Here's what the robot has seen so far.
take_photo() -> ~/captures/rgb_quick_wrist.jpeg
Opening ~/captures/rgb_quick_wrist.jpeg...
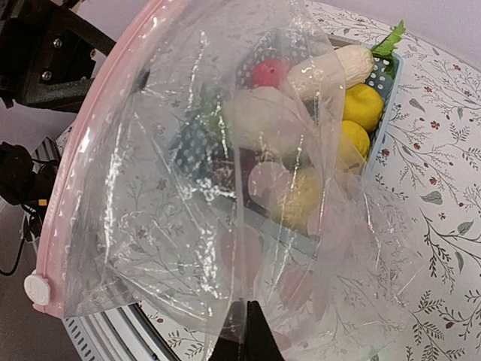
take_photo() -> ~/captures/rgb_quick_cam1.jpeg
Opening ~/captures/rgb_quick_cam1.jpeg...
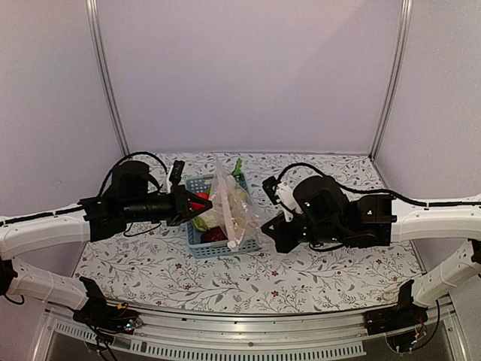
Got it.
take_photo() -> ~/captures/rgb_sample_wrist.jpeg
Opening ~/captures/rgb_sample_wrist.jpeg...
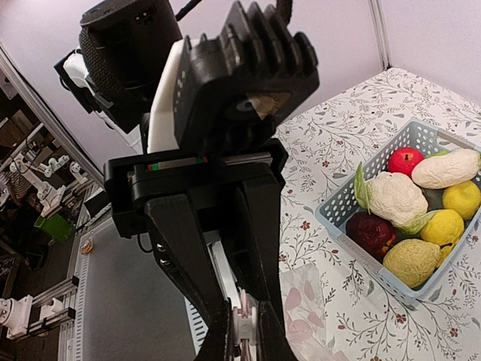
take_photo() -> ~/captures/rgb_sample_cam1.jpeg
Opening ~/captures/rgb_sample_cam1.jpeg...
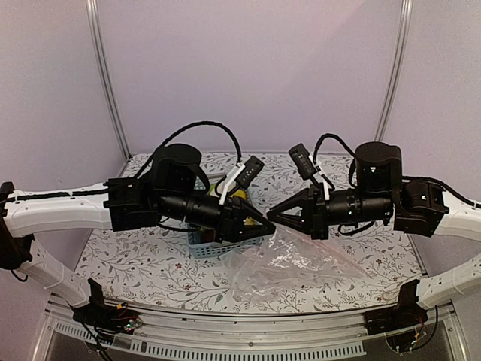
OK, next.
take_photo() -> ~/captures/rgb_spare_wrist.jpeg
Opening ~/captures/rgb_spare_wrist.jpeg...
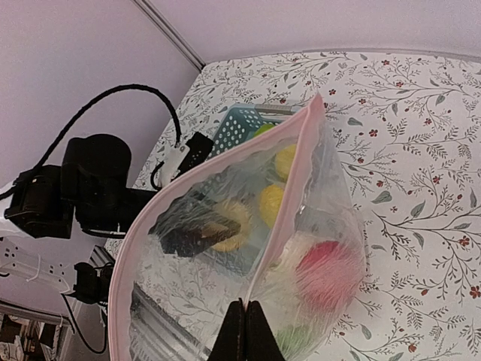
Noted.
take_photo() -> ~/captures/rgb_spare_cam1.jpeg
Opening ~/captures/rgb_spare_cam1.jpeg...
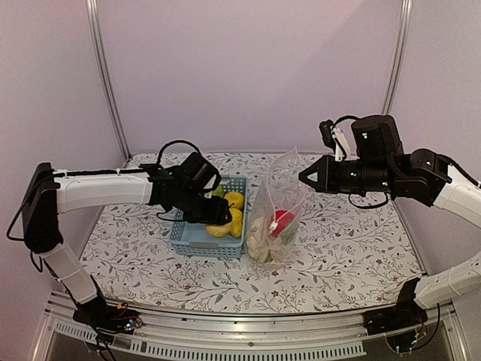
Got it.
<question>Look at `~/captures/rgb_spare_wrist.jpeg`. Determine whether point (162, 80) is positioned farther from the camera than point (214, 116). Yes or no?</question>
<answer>yes</answer>
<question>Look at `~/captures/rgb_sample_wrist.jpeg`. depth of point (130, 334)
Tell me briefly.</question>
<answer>Point (130, 334) is at a depth of 44.6 cm.</answer>
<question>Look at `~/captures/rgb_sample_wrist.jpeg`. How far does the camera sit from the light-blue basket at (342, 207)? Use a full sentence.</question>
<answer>The distance from the camera to the light-blue basket at (342, 207) comes out to 41.7 cm.</answer>
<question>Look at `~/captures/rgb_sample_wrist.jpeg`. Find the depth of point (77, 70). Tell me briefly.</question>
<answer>Point (77, 70) is at a depth of 29.4 cm.</answer>
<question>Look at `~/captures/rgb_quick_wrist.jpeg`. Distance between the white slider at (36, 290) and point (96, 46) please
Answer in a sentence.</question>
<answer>As the crow flies, the white slider at (36, 290) to point (96, 46) is 13.0 cm.</answer>
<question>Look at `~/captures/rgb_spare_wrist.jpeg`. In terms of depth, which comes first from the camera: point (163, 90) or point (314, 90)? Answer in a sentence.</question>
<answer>Looking at point (163, 90) and point (314, 90), what sits nearer the lens is point (314, 90).</answer>
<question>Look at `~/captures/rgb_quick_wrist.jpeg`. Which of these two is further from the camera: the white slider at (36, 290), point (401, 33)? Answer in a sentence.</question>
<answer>From the camera's viewpoint, the farther of the white slider at (36, 290) and point (401, 33) is point (401, 33).</answer>
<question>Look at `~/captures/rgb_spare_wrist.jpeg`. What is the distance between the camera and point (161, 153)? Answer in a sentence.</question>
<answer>From where the picture was taken, point (161, 153) is about 72.8 cm away.</answer>
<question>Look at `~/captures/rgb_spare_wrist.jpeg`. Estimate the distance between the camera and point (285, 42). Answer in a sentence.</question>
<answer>From the look of it, point (285, 42) is 62.7 cm from the camera.</answer>
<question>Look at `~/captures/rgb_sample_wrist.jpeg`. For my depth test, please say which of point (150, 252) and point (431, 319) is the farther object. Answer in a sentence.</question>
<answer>Between point (150, 252) and point (431, 319), the one lying at greater depth is point (150, 252).</answer>
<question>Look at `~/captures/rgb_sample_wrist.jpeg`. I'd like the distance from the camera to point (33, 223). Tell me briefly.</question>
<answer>Looking through the camera, point (33, 223) is about 245.1 cm away.</answer>
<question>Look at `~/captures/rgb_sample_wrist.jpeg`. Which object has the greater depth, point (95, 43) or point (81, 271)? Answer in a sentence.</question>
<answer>Of point (95, 43) and point (81, 271), the more remote from the camera is point (81, 271).</answer>
